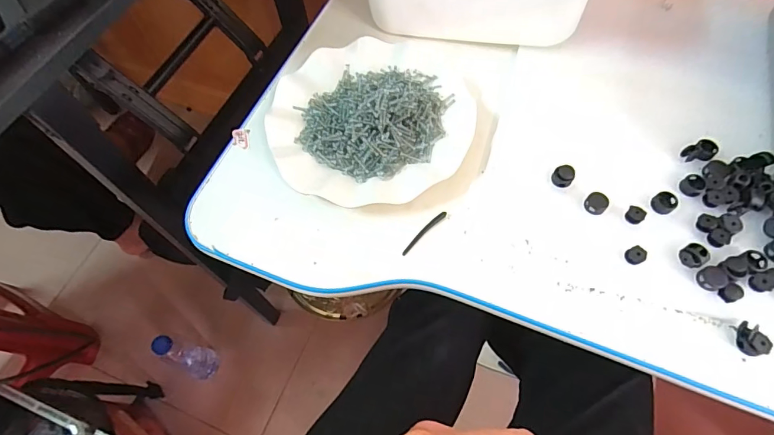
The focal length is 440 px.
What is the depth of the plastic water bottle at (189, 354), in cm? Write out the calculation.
Opposite edges: (150, 348), (218, 368)
Real span ≈ 13.9 cm
Span in the image = √((218 − 150)² + (368 − 348)²) = 71 px
Distance = focal length × real span ÷ span in the image = 440 × 13.9 ÷ 71 = 86.1 cm
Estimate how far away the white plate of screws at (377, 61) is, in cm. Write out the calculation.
Opposite edges: (264, 122), (476, 122)
Real span ≈ 19.1 cm
Span in the image = 476 − 264 = 212 px
Distance = focal length × real span ÷ span in the image = 440 × 19.1 ÷ 212 = 39.6 cm
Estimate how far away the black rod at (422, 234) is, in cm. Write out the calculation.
Opposite edges: (402, 253), (446, 212)
Real span ≈ 5.0 cm
Span in the image = √((446 − 402)² + (253 − 212)²) = 60 px
Distance = focal length × real span ÷ span in the image = 440 × 5.0 ÷ 60 = 36.7 cm
